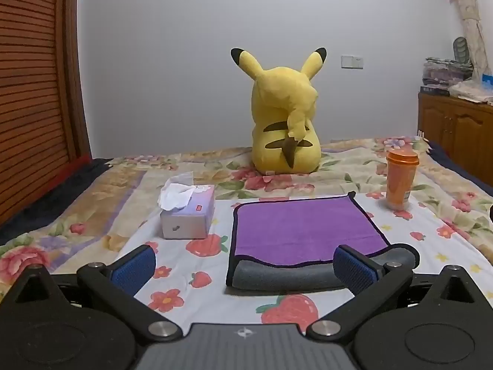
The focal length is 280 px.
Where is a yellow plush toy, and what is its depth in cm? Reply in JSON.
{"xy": [283, 119], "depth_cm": 87.4}
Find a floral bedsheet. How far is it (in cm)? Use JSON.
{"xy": [184, 279], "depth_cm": 41.4}
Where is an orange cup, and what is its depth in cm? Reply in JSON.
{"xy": [401, 180], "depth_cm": 56.7}
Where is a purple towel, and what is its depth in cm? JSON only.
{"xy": [303, 229], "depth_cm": 54.3}
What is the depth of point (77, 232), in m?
0.548
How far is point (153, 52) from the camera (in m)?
1.673
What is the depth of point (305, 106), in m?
0.823
